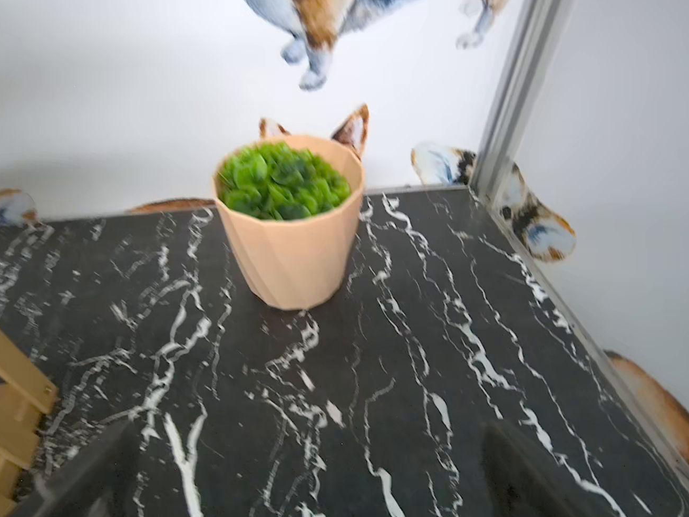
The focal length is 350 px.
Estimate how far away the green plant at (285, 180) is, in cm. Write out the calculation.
True span ~ 12.1 cm
Edges: (218, 180), (347, 180)
Apparent span = 347 - 218 = 129 px
Depth = focal length * true span / apparent span = 350 * 12.1 / 129 = 32.8 cm
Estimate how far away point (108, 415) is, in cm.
29.3
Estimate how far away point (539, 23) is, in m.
0.395
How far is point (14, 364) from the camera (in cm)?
26.7
